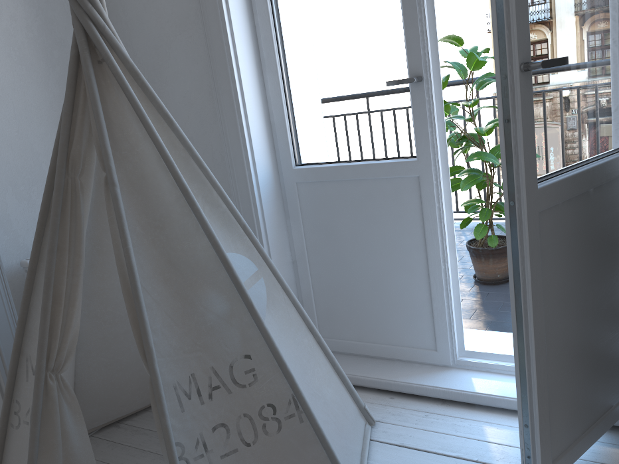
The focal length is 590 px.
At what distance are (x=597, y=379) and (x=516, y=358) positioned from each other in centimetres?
32

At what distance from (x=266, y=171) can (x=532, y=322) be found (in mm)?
1194

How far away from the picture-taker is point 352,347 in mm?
2340

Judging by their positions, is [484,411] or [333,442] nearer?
[333,442]

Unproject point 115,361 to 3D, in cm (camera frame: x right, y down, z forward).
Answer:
(-68, 45, 204)

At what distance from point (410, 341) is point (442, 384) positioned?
0.73 feet

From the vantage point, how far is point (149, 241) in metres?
1.46

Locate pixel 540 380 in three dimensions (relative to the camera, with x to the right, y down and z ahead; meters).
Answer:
(0.54, 0.35, 1.38)

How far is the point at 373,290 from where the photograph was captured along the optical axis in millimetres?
2222

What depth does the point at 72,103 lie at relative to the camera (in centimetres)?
148

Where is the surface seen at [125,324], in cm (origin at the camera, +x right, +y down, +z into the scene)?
(-62, 31, 199)

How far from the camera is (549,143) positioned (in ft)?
4.38

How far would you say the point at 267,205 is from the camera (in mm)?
2232

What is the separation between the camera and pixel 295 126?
2.21 meters

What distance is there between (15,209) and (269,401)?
1.18 metres

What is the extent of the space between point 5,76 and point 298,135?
1027 mm

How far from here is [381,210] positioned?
211cm

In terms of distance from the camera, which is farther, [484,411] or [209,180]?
[484,411]

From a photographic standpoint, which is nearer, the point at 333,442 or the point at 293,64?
the point at 333,442

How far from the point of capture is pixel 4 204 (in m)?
2.00

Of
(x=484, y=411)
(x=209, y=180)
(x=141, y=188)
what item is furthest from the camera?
(x=484, y=411)

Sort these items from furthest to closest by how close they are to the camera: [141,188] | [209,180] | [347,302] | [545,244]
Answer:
[347,302]
[209,180]
[141,188]
[545,244]

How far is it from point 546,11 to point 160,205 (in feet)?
3.31
